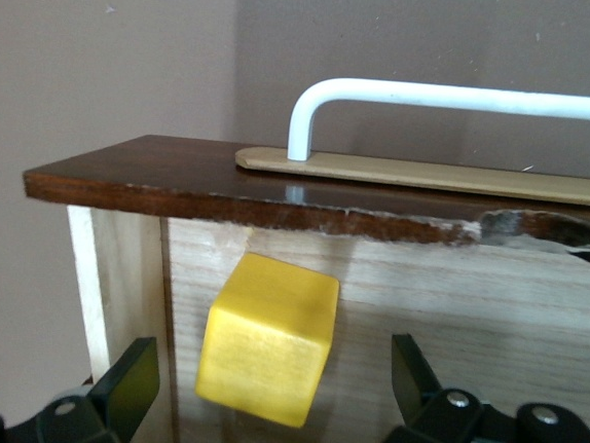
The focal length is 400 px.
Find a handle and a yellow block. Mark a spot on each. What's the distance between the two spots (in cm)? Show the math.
Handle: at (336, 88), depth: about 14.0 cm
Yellow block: at (268, 339), depth: about 15.3 cm
Difference across the image: about 9.6 cm
Depth difference = 15.3 - 14.0 = 1.3 cm
Straight-line distance = sqrt(difference across the image^2 + depth difference^2) = sqrt(9.6^2 + 1.3^2) = 9.7 cm
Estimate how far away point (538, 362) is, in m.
0.195
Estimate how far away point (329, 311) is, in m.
0.167
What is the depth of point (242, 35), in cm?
27.5
